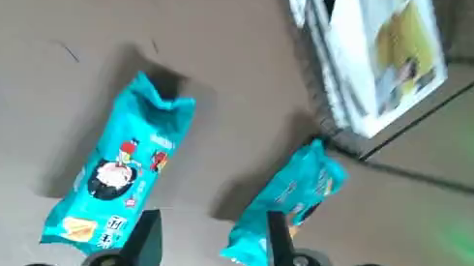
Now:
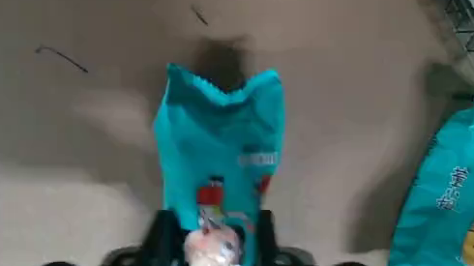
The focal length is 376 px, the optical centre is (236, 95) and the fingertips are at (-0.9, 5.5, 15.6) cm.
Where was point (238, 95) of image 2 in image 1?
[168, 105]
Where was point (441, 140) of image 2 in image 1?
[290, 161]
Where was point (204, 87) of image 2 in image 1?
[152, 91]
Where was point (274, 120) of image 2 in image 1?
[181, 126]
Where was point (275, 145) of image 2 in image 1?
[176, 139]
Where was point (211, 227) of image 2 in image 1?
[121, 164]
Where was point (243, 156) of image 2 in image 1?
[155, 136]
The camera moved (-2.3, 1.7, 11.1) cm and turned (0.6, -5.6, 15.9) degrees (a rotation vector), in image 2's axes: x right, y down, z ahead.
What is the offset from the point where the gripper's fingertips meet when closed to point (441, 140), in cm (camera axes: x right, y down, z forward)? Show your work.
Match in image 1: (290, 161)
Lens distortion: small
Corrected for the turn = (290, 161) rotated by (-0.6, 5.6, -15.9) degrees = (345, 144)
Shift in x = 345 − 441 = -96 px
Pixels from centre = 345 − 236 = 109 px
Depth = (focal length × move right − pixels from centre × move ahead) / shift = (376 × (-2.3) − 109 × 11.1) / (-96) = (-864.8 − 1209.9) / (-96) = -2074.7 / (-96) = 21.6 cm
Right of the camera ≈ 11.9 cm
Down from the camera ≈ 2.6 cm
From the fingertips = (right, down, depth) − fingertips = (11.9, 2.6, 21.6) − (-0.9, 5.5, 15.6) = (12.8, -2.9, 6.0) cm
Between the fingers? no
